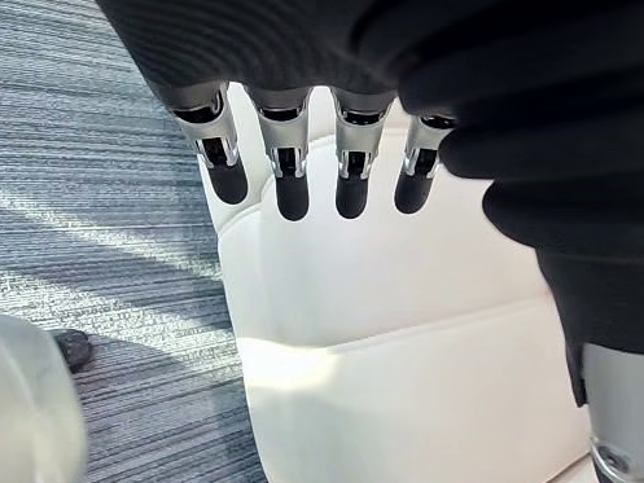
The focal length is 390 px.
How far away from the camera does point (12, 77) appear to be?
1.947ft

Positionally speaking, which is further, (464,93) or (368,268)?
(368,268)

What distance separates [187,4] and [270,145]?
0.290 feet

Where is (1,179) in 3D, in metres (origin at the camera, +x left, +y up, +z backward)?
(0.405, 0.077, -0.558)

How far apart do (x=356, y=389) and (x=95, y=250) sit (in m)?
0.428

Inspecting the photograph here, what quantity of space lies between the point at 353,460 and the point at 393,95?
1.111 ft

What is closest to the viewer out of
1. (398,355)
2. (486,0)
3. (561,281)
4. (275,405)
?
(486,0)

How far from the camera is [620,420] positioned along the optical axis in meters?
0.077

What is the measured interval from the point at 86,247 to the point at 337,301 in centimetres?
39.3

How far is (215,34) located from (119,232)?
0.585 meters

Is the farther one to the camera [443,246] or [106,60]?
[106,60]

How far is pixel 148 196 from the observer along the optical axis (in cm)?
61.6

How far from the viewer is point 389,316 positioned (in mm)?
319

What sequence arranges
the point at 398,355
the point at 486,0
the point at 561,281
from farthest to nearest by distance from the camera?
the point at 398,355 → the point at 561,281 → the point at 486,0

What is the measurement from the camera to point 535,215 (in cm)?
6.1

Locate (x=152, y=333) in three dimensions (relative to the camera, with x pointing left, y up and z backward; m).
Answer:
(0.236, -0.131, -0.578)

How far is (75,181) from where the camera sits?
1.925 ft

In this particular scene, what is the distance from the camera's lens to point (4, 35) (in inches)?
23.74

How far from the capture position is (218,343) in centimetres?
61.1

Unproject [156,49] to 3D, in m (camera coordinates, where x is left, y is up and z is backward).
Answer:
(0.029, 0.034, -0.077)

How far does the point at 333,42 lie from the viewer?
6.7cm

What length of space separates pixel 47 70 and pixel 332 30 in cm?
69.6
